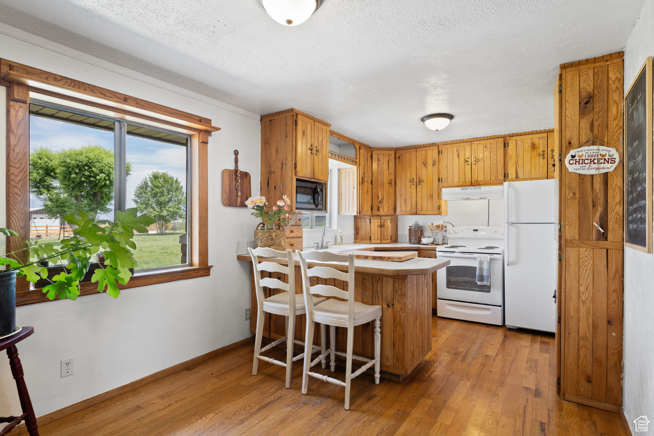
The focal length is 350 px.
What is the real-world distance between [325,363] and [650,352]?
1994 millimetres

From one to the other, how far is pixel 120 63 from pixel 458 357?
11.4ft

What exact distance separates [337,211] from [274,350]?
226cm

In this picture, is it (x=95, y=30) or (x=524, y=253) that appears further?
(x=524, y=253)

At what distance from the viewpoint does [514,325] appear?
3.84 meters

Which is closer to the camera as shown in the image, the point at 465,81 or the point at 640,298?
the point at 640,298

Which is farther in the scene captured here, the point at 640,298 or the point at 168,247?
the point at 168,247

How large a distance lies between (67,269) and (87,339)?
48 centimetres

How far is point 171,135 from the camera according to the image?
9.76 ft

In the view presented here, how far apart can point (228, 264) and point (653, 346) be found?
115 inches

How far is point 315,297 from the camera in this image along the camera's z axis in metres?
2.91

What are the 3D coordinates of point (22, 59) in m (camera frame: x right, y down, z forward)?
(-1.73, -0.90, 2.01)

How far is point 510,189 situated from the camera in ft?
12.6

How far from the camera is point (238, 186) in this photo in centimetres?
336

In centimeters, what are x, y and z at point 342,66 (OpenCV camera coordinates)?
(11, -104, 243)

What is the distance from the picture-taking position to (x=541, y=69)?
96.9 inches

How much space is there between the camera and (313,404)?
231 centimetres

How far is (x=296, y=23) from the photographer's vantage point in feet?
5.82

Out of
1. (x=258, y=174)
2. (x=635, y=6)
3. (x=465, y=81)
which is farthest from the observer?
(x=258, y=174)

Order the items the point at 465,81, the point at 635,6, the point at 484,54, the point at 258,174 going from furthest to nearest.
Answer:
the point at 258,174 → the point at 465,81 → the point at 484,54 → the point at 635,6

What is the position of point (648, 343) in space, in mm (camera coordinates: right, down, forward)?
(1493, 582, 1646)

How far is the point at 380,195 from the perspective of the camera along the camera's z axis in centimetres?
512

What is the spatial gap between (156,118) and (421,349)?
276 cm
